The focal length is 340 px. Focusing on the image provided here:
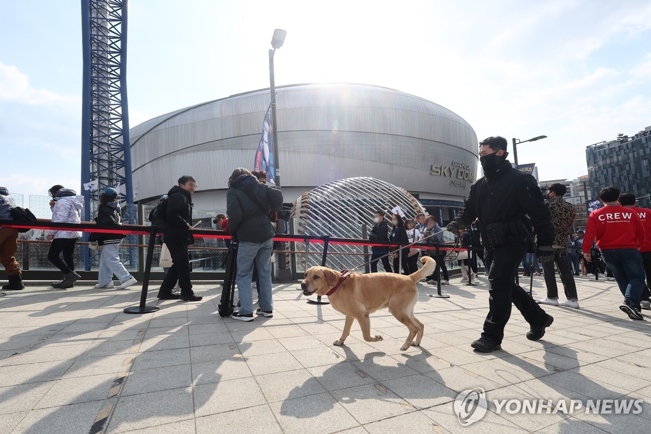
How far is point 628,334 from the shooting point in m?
3.90

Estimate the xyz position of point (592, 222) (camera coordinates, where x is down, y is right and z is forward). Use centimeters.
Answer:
(9, 405, 524)

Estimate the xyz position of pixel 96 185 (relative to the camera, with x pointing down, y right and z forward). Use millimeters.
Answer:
(-1504, -11022, 16609)

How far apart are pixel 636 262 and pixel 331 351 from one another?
188 inches

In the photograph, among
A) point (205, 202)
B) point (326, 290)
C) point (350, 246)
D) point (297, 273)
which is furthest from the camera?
point (205, 202)

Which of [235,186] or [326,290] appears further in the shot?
[235,186]

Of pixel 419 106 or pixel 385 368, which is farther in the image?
pixel 419 106

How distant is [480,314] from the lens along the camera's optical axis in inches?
201

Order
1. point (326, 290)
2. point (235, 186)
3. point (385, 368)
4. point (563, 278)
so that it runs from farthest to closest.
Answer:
point (563, 278), point (235, 186), point (326, 290), point (385, 368)

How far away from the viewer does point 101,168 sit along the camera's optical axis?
2658 centimetres

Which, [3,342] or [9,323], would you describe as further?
[9,323]

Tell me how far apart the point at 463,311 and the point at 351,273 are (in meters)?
2.82

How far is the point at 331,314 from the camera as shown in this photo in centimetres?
487

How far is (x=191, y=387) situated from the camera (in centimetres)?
236

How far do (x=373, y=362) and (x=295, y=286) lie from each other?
5.41 metres

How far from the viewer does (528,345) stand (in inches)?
135

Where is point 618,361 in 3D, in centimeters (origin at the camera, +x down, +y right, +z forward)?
(124, 252, 296)

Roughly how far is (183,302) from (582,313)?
6.23m

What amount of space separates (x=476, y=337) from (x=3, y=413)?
12.9 feet

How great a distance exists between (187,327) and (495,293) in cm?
338

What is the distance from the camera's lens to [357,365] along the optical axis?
286cm

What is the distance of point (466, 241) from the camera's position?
995 cm

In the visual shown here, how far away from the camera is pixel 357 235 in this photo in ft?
41.6
